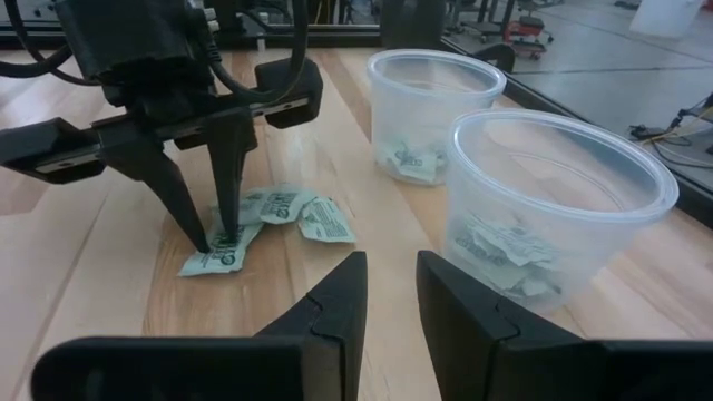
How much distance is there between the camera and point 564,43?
12.468 feet

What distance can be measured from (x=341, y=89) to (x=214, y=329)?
0.364m

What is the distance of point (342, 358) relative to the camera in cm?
5.8

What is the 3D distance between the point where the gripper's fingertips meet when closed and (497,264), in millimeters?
106

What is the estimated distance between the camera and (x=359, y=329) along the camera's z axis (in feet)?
0.266

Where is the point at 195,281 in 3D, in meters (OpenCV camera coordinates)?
(-0.096, 0.046, 0.215)

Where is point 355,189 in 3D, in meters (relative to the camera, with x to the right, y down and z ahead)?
(-0.001, -0.010, 0.301)

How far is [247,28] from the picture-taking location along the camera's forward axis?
60.8 cm

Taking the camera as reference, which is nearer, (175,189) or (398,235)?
(175,189)

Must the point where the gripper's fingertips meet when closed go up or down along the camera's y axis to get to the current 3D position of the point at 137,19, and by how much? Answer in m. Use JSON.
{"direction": "up", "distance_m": 0.102}

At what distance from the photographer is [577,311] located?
216 millimetres

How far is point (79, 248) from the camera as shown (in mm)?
228

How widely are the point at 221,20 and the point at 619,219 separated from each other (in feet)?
1.991

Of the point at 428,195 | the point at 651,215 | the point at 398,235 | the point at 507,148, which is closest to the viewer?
the point at 651,215

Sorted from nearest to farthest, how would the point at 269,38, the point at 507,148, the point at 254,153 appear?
1. the point at 507,148
2. the point at 254,153
3. the point at 269,38

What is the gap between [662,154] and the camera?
2.324 metres

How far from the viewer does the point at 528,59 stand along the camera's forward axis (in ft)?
11.606

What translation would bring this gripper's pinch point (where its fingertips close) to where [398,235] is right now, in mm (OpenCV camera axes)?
(18, 5, 150)

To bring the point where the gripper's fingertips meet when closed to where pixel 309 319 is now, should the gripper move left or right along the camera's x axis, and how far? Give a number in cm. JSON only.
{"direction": "left", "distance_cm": 1.9}

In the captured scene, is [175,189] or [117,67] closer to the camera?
[117,67]

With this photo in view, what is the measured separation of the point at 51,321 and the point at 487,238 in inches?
8.98

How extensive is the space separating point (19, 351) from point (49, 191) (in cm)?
14.3

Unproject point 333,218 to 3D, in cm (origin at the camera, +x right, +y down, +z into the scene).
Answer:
(-1.7, 1.2, 26.4)

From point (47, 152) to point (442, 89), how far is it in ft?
0.951

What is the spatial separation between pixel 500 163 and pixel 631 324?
0.394 feet

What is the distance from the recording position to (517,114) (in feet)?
0.733

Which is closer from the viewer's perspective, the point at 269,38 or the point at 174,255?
the point at 174,255
